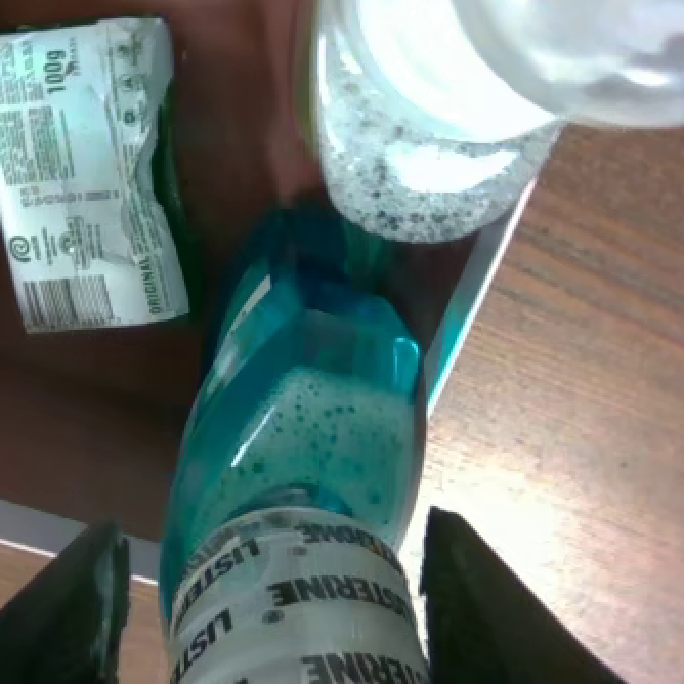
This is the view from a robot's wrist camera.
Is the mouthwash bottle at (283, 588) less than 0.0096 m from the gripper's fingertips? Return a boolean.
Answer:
false
